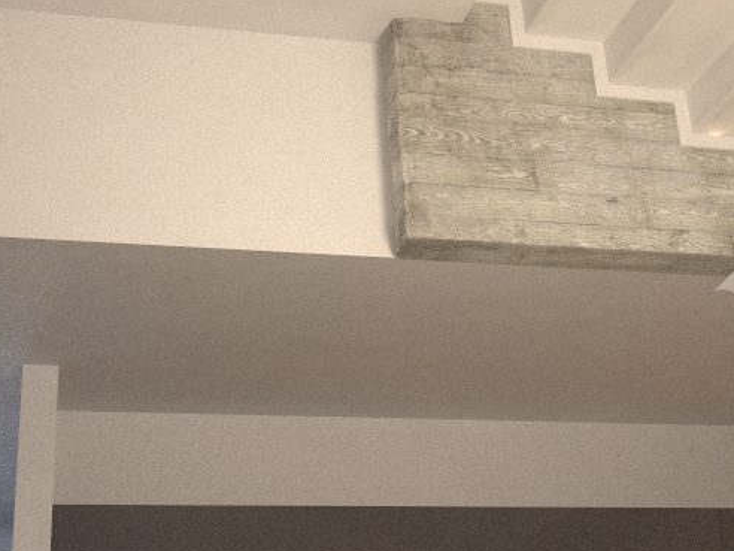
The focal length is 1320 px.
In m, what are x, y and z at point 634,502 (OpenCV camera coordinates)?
(1.27, 1.08, 6.32)

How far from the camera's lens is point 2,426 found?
235 inches

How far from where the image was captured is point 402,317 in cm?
490

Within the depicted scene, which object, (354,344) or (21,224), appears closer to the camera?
(21,224)

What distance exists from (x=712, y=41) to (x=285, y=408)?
2575 millimetres

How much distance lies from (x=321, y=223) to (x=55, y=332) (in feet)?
3.89

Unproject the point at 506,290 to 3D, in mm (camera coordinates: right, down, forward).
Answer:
(495, 52, 4693)

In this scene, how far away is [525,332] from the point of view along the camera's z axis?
16.8 ft

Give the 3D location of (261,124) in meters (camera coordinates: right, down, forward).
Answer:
(-0.35, -0.51, 4.42)

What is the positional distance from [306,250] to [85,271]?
2.40ft

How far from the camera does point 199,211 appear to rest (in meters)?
4.25

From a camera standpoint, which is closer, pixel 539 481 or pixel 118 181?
pixel 118 181

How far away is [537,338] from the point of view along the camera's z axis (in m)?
5.20

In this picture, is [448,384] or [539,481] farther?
[539,481]

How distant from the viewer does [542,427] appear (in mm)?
6345

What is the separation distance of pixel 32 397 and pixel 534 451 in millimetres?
2412

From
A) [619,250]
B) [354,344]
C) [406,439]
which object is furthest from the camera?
[406,439]

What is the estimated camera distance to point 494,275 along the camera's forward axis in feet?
14.9

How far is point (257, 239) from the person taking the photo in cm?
426

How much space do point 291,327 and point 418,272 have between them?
67 cm

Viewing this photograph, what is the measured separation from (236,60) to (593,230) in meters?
1.33

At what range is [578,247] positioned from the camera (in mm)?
4342

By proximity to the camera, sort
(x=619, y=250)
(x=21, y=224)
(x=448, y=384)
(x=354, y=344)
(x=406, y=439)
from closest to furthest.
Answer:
(x=21, y=224) < (x=619, y=250) < (x=354, y=344) < (x=448, y=384) < (x=406, y=439)
